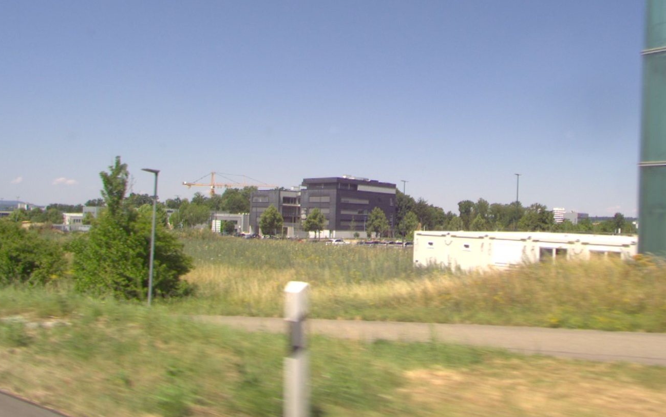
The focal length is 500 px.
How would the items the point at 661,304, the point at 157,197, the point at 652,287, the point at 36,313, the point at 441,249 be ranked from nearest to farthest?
the point at 36,313 → the point at 661,304 → the point at 652,287 → the point at 157,197 → the point at 441,249

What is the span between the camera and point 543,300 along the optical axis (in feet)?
41.7

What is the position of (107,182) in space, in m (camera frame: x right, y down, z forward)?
(-9.06, -1.02, 21.40)

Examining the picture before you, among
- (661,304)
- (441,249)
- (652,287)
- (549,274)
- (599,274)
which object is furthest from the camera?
(441,249)

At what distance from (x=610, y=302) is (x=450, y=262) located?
22610 millimetres

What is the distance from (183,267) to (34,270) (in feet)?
36.8

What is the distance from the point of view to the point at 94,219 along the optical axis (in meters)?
21.9

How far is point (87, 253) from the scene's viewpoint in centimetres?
2294

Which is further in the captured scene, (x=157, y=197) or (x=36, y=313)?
(x=157, y=197)

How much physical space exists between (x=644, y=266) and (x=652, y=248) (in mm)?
752

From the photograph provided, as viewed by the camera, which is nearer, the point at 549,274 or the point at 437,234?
the point at 549,274

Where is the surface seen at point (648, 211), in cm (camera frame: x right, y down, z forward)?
(990, 10, 1494)

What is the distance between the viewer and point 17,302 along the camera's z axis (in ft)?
29.2

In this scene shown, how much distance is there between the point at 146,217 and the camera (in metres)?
22.8

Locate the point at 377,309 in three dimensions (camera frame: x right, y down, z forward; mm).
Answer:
(1349, 2908, 14992)

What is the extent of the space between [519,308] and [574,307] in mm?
1352

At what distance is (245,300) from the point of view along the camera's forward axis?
19.5m

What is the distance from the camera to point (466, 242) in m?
33.5

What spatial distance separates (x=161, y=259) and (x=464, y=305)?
14.4 m

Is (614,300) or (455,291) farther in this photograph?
(455,291)

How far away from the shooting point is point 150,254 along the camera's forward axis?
22.8m

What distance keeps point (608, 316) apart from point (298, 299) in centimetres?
1120

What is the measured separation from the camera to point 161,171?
1973 cm
